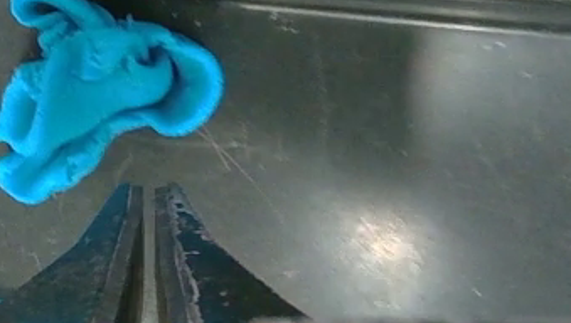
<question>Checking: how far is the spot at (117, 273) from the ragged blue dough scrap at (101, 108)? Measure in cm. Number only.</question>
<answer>8.2</answer>
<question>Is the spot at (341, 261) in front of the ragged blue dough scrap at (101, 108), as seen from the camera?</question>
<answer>No.</answer>
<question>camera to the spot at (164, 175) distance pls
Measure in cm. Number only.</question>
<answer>19.4</answer>
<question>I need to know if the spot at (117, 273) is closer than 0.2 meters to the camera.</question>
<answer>Yes.</answer>
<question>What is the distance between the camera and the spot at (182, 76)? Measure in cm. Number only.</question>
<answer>17.7</answer>
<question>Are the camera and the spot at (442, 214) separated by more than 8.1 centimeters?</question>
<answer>Yes.</answer>
